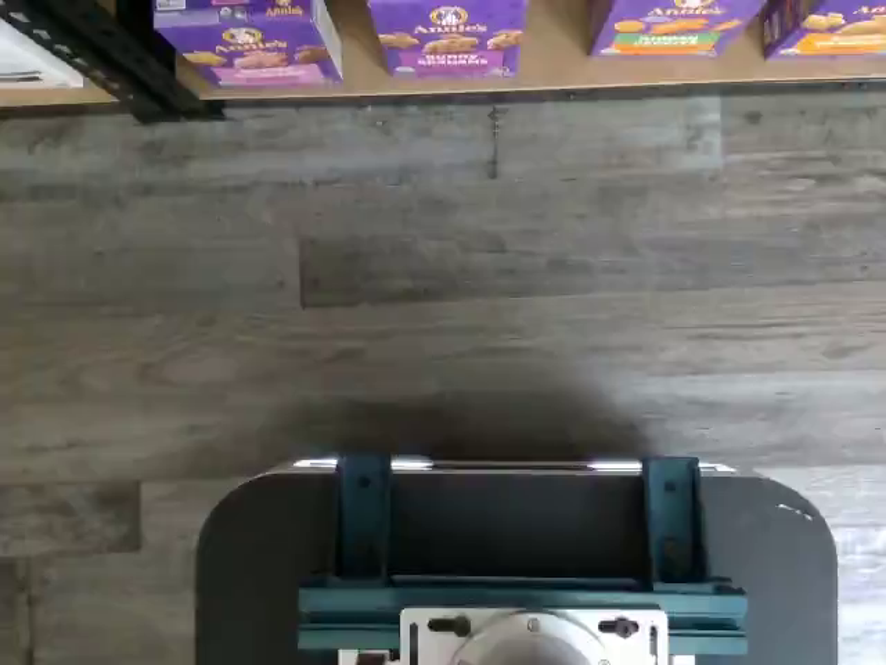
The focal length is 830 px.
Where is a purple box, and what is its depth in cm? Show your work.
Location: (656, 28)
Opposite edges: (601, 28), (745, 28)
Span in the image = 745 - 601 = 144 px
Actual span ≈ 14.1 cm
Distance from the camera = focal length × actual span / span in the image = 830 × 14.1 / 144 = 81.3 cm
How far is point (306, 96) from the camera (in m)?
0.929
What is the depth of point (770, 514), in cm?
64.2
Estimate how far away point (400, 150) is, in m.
0.996
